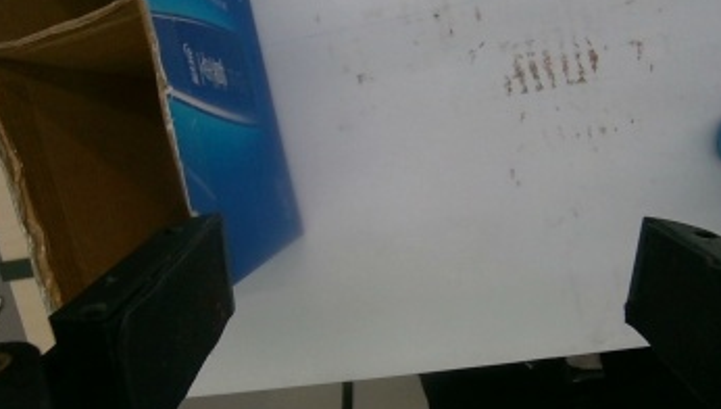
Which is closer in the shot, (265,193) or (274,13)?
(265,193)

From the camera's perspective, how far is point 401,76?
362 millimetres

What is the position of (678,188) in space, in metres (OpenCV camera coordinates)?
(0.252, -0.012, 0.345)

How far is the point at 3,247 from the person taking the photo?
0.464 metres

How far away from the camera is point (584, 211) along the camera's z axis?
1.175ft

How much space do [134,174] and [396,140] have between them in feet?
0.653

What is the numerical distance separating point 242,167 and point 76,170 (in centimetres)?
9.8

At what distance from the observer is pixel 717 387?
0.237ft

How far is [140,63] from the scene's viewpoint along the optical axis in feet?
1.056

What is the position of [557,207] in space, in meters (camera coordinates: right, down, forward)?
(0.161, 0.003, 0.361)

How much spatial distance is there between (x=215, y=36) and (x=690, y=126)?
1.158 feet

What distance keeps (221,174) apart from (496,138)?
8.46 inches

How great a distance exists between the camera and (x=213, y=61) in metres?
0.278

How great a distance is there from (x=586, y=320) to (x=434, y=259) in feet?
0.454

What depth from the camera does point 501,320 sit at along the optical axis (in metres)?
0.383

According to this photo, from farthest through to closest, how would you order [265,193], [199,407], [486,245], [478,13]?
1. [199,407]
2. [486,245]
3. [478,13]
4. [265,193]

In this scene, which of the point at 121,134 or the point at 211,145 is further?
the point at 121,134

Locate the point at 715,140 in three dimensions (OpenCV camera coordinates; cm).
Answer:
(27.6, -4.9, 33.5)

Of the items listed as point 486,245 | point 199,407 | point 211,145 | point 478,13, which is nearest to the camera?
point 211,145

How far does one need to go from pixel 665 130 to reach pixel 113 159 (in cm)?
40.8

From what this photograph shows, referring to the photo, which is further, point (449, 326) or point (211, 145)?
point (449, 326)

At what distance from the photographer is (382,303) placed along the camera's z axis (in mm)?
395

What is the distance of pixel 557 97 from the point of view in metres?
0.347
